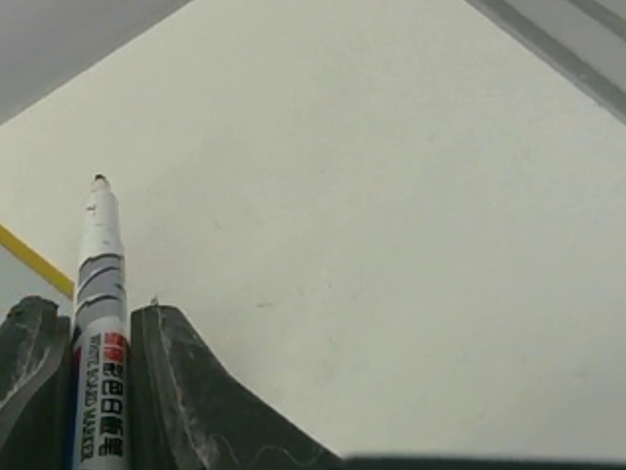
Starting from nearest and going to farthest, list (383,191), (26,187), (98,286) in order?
(98,286) → (383,191) → (26,187)

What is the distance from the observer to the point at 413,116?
45.8 cm

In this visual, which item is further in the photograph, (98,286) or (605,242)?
(605,242)

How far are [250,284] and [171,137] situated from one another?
0.123 meters

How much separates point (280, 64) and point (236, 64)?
0.029 m

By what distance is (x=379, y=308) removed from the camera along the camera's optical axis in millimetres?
400

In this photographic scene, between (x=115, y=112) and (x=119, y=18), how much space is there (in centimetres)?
9.6

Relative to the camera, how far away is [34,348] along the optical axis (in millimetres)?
109

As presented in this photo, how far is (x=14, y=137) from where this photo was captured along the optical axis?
0.548 meters

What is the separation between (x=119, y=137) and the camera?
51.5cm

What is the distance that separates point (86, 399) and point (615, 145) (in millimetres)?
345

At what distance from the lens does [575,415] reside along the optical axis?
0.352m

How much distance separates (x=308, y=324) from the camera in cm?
40.5

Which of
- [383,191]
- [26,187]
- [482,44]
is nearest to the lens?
[383,191]

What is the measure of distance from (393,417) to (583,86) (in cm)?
18.8

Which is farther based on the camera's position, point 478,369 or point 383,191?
point 383,191

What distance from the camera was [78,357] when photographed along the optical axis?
0.127 meters

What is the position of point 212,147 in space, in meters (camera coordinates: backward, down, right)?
(-0.488, -0.049, -0.057)

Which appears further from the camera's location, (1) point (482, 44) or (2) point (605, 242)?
(1) point (482, 44)

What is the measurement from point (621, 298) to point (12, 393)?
0.320 metres

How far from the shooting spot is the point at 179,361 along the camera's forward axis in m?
0.108

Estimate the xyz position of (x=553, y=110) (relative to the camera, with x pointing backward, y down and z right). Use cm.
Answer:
(-43.6, -5.9, 10.9)

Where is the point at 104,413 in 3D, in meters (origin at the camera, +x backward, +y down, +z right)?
(-0.113, 0.024, -0.028)
